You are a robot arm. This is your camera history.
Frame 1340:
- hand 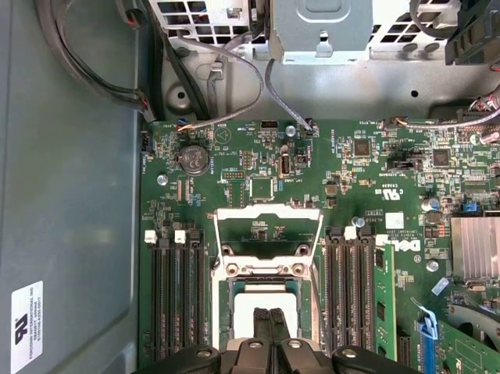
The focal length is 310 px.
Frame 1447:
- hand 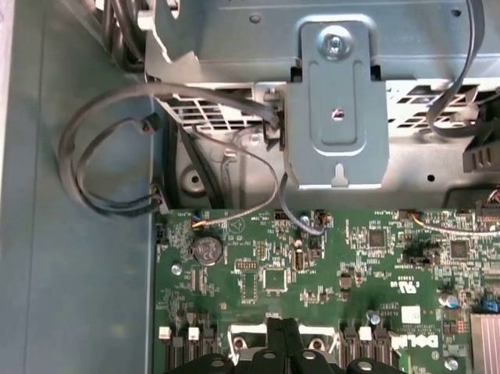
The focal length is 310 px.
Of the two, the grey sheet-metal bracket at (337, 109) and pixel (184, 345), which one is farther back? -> Pixel (184, 345)
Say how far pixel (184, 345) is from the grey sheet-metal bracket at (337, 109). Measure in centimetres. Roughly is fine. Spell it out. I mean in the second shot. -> Nineteen centimetres
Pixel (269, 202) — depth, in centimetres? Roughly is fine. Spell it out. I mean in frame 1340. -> Twenty-three centimetres
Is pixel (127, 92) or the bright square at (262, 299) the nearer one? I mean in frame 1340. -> Pixel (127, 92)
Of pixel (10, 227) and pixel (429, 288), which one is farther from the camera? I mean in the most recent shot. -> Pixel (429, 288)
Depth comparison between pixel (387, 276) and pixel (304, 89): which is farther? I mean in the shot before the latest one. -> Pixel (304, 89)
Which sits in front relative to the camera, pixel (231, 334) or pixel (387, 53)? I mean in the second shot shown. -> Pixel (387, 53)
